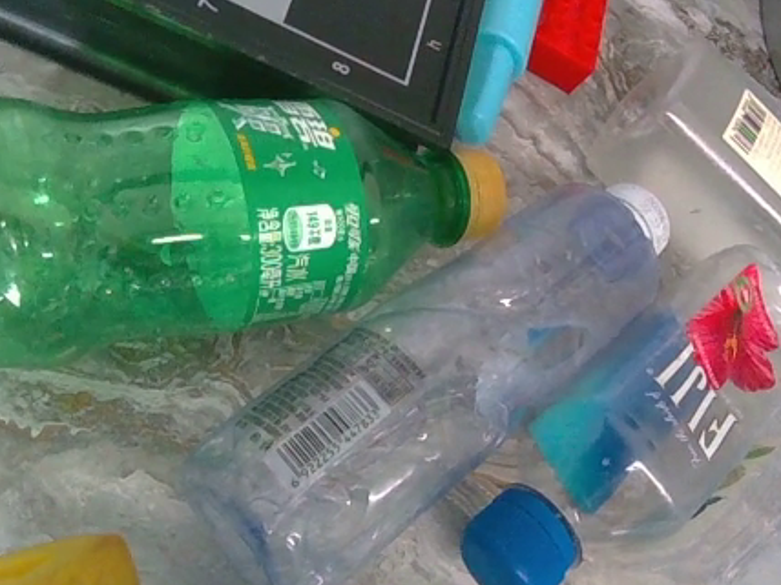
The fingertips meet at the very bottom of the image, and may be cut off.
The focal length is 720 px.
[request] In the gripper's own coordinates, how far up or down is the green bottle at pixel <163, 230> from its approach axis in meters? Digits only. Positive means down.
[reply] -0.018
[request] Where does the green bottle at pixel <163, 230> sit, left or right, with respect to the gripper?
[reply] left
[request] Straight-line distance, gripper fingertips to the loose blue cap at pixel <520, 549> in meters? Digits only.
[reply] 0.109
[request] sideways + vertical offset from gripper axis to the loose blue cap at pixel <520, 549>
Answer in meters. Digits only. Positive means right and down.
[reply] 0.009, 0.074
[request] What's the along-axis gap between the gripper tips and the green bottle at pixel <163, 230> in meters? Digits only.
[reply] 0.080
